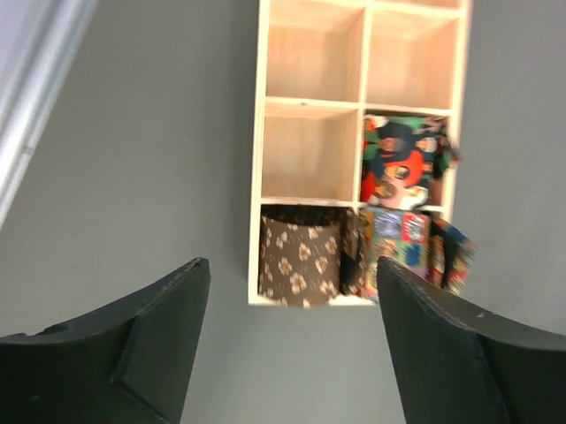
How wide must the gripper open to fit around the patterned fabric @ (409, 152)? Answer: approximately 0.064 meters
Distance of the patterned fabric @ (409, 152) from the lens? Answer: approximately 0.241 meters
